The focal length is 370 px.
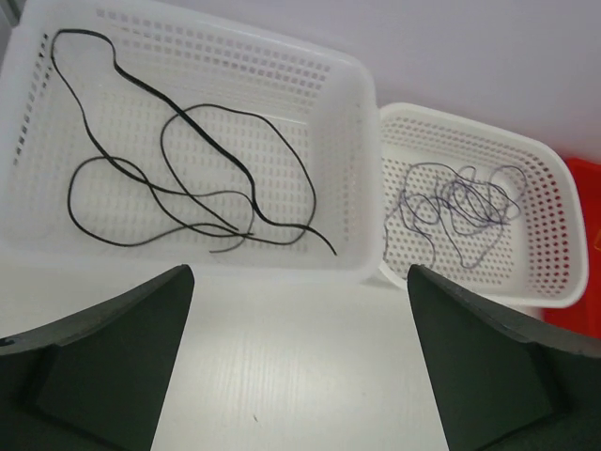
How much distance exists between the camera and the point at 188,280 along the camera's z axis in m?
0.147

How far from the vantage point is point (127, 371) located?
3.76 inches

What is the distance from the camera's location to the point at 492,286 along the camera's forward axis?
54.4 cm

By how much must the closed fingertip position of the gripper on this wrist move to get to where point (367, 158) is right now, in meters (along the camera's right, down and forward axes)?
(0.074, -0.099, 0.262)

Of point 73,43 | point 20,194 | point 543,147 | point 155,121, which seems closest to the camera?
point 20,194

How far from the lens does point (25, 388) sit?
6.1cm

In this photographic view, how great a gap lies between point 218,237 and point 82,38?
0.247m

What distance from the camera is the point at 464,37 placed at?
0.404 meters

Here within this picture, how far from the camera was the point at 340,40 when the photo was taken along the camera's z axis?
427 millimetres

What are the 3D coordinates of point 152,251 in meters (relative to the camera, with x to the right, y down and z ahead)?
(-0.165, 0.022, 0.403)

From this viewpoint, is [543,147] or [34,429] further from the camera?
[543,147]

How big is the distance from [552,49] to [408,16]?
16.9cm

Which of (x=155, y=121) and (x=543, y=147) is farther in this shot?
(x=543, y=147)

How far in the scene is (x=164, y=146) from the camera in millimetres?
435

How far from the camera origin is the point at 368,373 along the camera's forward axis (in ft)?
1.491

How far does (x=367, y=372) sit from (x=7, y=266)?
16.09 inches

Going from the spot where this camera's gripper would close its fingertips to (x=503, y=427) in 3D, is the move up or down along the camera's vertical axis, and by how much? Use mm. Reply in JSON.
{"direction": "down", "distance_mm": 26}

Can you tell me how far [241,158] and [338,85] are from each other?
148 mm

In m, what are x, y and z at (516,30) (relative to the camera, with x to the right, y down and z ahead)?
(0.229, -0.214, 0.389)

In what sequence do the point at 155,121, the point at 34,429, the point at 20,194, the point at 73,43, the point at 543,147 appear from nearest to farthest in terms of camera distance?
1. the point at 34,429
2. the point at 20,194
3. the point at 73,43
4. the point at 155,121
5. the point at 543,147

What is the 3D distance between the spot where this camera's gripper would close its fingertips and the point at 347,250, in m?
0.260

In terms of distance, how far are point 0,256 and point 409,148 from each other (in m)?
0.491

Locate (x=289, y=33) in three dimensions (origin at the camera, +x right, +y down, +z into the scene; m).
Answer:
(-0.015, -0.227, 0.421)

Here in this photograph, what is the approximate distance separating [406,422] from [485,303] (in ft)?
1.392

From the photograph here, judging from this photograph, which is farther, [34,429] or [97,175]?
[97,175]

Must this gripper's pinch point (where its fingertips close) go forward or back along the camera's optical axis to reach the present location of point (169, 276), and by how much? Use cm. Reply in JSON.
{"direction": "back", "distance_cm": 2.2}

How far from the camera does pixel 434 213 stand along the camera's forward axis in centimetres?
54.3
